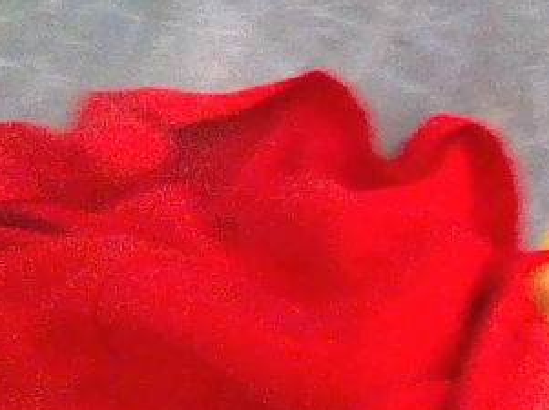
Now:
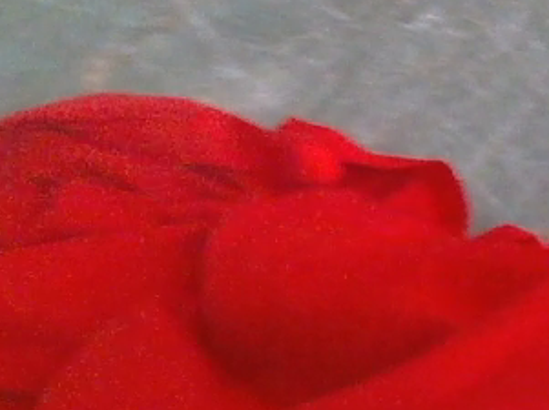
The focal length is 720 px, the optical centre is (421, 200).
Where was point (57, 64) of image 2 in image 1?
out of view
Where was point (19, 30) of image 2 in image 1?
out of view
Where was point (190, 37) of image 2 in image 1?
out of view
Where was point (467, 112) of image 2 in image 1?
out of view
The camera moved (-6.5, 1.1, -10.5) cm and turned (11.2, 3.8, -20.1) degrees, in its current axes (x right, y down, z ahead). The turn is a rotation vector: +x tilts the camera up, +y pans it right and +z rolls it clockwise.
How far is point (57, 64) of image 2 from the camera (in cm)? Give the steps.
Match in image 1: out of view, so can't triangulate
Estimated depth: about 33.0 cm
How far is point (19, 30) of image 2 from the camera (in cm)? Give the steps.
Match in image 1: out of view, so can't triangulate
Estimated depth: about 32.4 cm
